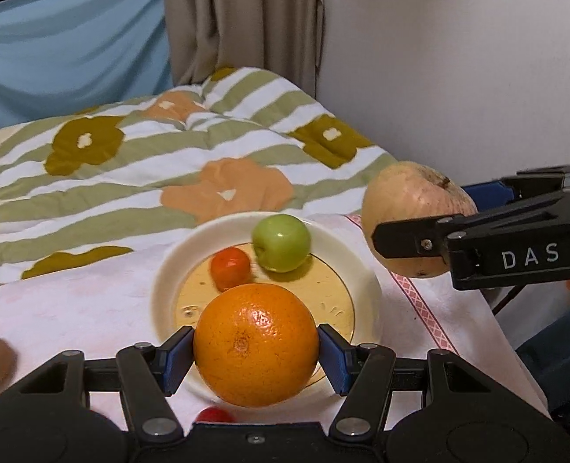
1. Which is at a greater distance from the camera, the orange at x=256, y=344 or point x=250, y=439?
the orange at x=256, y=344
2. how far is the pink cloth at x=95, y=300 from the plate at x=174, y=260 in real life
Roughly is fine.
about 9cm
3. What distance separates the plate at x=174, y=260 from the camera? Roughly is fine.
about 29cm
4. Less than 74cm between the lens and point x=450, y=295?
yes
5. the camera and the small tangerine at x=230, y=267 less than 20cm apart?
no
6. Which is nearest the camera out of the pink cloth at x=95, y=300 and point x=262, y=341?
point x=262, y=341
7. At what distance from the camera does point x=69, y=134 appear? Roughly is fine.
about 78cm
